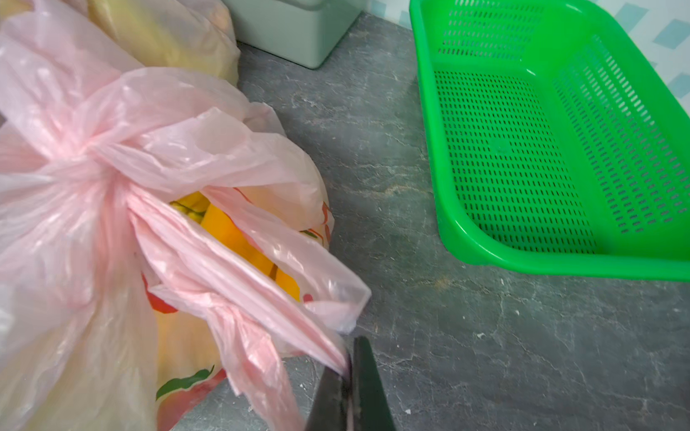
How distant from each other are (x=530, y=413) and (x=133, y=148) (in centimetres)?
33.3

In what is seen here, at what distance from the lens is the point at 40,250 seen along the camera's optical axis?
0.084 metres

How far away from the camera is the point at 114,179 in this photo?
0.093m

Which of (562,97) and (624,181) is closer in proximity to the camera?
(624,181)

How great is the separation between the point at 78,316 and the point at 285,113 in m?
0.332

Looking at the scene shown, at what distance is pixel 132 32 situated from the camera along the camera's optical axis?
0.228 meters

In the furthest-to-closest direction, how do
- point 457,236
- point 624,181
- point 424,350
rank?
point 624,181
point 424,350
point 457,236

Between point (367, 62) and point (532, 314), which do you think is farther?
point (367, 62)

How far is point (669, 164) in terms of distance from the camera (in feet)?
0.932

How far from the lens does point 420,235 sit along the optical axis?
31.6 centimetres

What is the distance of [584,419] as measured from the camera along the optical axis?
9.71 inches

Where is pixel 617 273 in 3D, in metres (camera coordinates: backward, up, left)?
(-0.213, -0.041, -0.208)

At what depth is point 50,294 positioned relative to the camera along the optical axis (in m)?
0.086

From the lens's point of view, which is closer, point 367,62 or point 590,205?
point 590,205

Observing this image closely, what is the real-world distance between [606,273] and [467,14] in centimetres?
36.8

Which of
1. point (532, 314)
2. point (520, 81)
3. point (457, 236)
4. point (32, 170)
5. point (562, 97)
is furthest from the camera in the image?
point (520, 81)

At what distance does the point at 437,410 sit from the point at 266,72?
0.442 m

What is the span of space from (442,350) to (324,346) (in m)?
0.219

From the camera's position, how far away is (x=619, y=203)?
1.057 feet

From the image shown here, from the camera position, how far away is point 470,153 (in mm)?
368

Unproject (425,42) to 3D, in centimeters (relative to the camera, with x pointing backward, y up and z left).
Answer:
(-31.5, 18.5, -9.2)

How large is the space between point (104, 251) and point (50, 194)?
0.021 m

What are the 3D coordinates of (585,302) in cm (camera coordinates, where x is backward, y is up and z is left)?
(-29.3, -8.5, -25.3)
